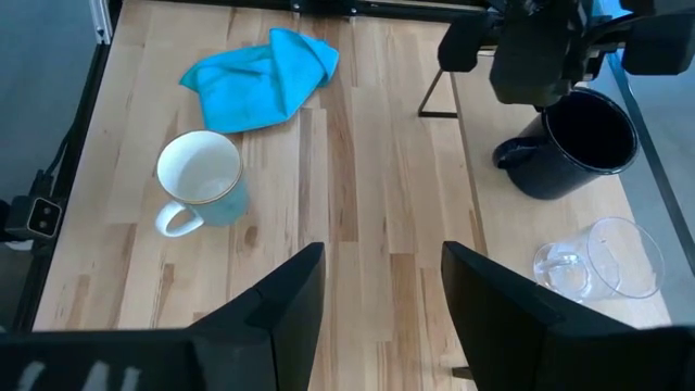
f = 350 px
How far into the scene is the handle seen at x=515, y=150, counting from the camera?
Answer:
Close to 37.6 centimetres.
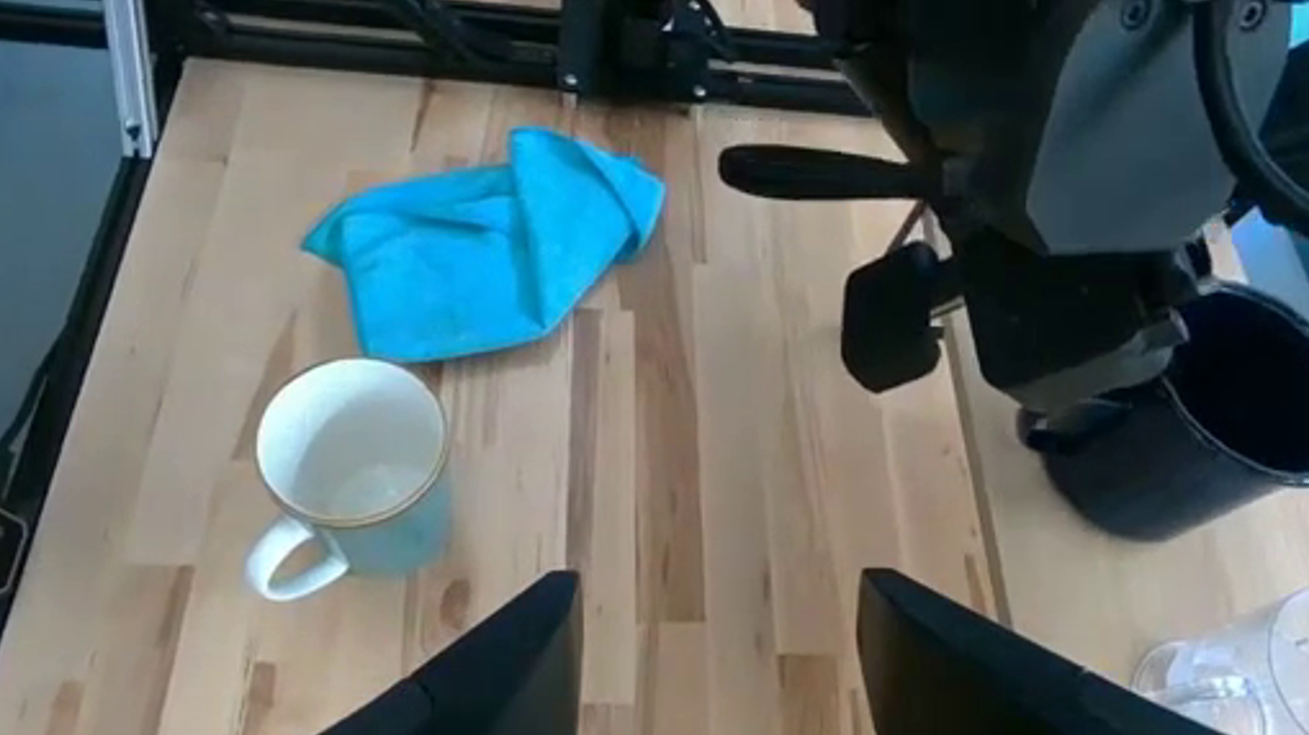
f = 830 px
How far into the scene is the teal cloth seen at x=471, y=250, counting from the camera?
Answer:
Close to 60.1 centimetres.
